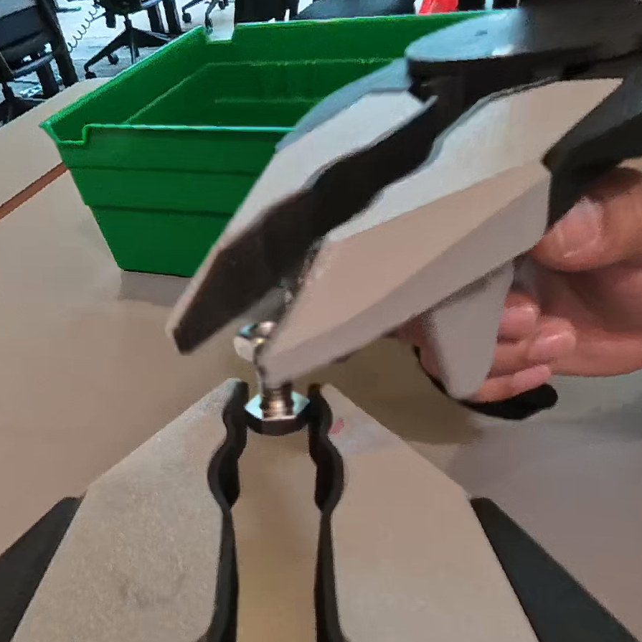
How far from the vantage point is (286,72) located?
0.512m

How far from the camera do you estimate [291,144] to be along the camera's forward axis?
0.163 metres

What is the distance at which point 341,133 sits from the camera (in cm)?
16.0

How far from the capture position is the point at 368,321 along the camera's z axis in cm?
10.7

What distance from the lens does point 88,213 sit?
512 millimetres

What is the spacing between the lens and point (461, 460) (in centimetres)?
25.9

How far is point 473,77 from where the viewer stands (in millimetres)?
172

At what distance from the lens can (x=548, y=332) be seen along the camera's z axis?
0.191 meters

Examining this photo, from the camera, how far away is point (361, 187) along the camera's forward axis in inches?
6.03
